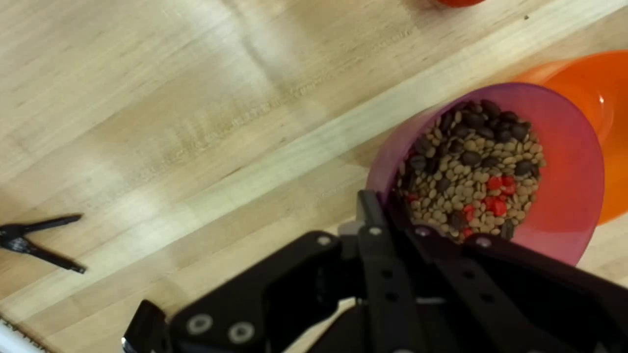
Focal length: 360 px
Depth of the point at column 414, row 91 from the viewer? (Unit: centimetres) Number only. 25.1
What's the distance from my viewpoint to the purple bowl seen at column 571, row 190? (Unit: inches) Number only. 7.6
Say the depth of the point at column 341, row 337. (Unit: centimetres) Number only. 8.3
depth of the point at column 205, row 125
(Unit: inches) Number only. 10.0
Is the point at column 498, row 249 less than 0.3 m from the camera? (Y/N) Y
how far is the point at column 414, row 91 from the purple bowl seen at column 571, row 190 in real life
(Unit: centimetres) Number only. 11.2
